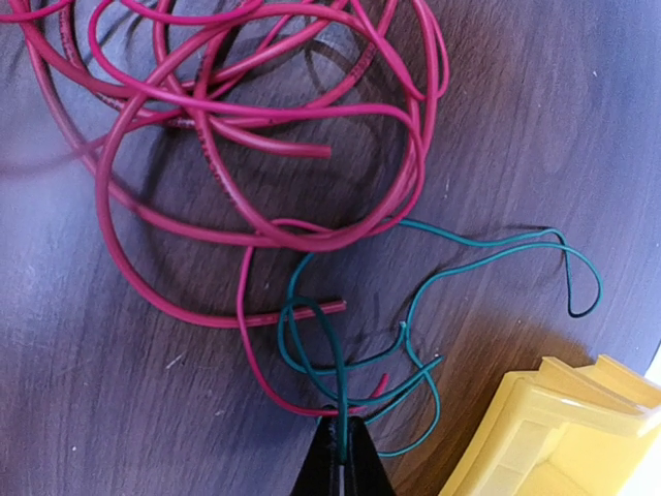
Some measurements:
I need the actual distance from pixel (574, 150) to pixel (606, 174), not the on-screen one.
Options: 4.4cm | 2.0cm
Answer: 4.4cm
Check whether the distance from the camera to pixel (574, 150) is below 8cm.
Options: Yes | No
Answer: No
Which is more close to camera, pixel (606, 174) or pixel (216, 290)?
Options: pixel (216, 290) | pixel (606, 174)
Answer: pixel (216, 290)
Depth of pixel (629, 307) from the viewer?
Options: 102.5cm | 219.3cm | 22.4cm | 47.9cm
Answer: 22.4cm
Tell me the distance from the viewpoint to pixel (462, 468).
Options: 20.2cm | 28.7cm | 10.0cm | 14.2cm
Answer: 14.2cm
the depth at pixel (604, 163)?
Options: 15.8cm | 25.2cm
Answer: 15.8cm
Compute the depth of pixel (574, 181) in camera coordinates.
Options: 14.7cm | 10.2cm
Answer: 14.7cm
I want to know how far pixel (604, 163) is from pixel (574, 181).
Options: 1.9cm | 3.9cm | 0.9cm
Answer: 3.9cm
